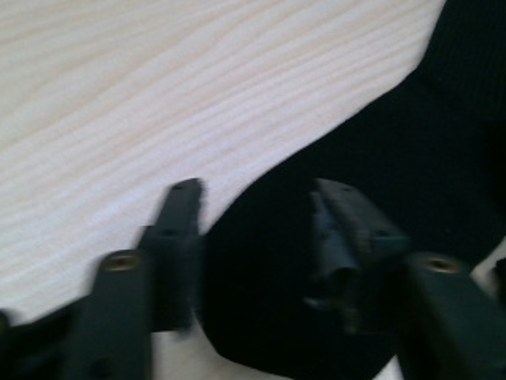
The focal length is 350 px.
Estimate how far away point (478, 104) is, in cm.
16.4
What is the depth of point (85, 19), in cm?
18.4
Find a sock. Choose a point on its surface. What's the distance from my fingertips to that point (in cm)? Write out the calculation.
Where the fingertips would meet: pixel (258, 213), depth ≈ 11.4 cm
Sock: pixel (422, 151), depth ≈ 15.4 cm
Forward = object depth − fingertip depth = 15.4 − 11.4 = 4.0 cm
Right of the fingertips ≈ 7.7 cm
Down from the fingertips ≈ -2.5 cm
Distance = √(forward² + right² + down²) = √(4.0² + 7.7² + (-2.5)²) = 9.0 cm
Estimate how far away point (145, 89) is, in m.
0.168
